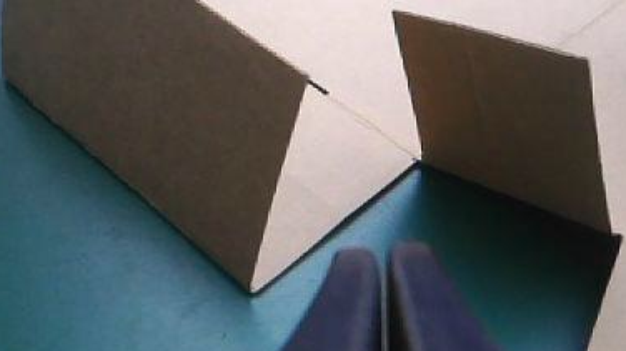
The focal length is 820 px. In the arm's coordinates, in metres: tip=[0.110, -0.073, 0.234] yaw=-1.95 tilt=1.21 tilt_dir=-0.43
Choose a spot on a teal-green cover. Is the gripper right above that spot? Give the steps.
Teal-green cover: at (0, 300)
Spot straight below the gripper: below the image
Gap right in the image ≈ -0.122 m
Gap up in the image ≈ 0.114 m
Image right, in the arm's axes = (cos(yaw), sin(yaw)) = (cos(-1.95), sin(-1.95)) = (-0.370, -0.929)
Image up, in the arm's axes = (-sin(yaw), cos(yaw)) = (0.929, -0.370)
Move = gap right · image right + gap up · image up = -0.122 · (-0.370, -0.929) + 0.114 · (0.929, -0.370) = (0.151, 0.071) m
Target = tip + move = (0.110, -0.073) + (0.151, 0.071) = (0.261, -0.002) m
Distance to move = √(0.151² + 0.071²) = 0.167 m
Lined up (within 0.02 m)? 0.167 ≥ 0.02, so no
